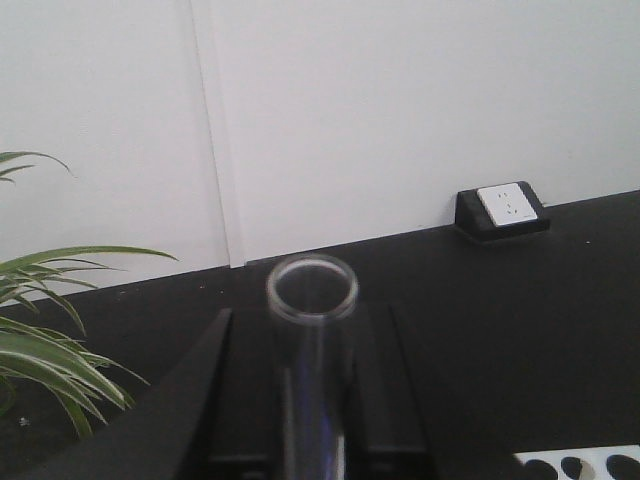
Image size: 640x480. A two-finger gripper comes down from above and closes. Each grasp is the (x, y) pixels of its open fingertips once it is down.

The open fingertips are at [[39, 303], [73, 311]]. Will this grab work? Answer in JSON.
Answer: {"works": true}

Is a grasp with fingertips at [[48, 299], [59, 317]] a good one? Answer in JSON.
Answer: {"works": true}

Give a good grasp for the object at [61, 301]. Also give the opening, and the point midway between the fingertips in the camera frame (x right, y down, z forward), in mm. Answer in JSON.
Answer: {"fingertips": [[55, 321], [67, 292]], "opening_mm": 62, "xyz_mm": [-301, 107, 604]}

